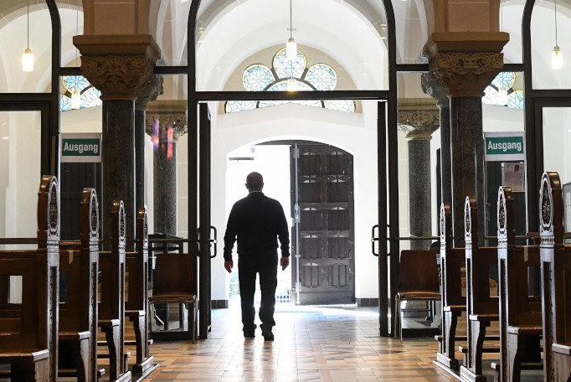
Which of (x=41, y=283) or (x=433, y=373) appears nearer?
(x=41, y=283)

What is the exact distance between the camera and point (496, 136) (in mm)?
8112

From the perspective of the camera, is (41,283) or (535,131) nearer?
(41,283)

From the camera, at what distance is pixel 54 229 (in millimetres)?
3904

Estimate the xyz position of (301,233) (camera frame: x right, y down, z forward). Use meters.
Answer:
(0.27, 0.69, 14.38)

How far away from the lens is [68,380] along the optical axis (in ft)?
18.5

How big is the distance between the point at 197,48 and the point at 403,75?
81.9 inches

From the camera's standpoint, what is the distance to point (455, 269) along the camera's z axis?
6219 mm

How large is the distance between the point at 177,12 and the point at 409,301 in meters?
3.51

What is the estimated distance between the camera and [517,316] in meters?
4.57

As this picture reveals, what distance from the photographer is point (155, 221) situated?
27.4 ft

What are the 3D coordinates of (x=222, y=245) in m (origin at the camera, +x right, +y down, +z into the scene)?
(-1.14, 0.97, 15.85)

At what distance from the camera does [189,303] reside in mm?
7878

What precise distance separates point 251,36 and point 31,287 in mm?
10828

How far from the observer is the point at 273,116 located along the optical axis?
1425 cm

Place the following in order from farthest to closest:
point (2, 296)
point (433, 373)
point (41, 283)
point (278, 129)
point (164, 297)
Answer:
point (278, 129), point (164, 297), point (433, 373), point (2, 296), point (41, 283)

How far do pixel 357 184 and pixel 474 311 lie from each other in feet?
28.7

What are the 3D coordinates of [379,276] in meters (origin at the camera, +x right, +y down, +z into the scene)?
(0.86, 0.78, 7.98)

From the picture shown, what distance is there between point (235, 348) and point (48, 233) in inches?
146

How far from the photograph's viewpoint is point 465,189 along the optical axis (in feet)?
25.0

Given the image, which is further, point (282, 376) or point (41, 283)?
point (282, 376)

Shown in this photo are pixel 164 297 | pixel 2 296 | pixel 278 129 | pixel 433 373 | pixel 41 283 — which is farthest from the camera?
pixel 278 129

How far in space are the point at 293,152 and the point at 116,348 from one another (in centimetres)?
949
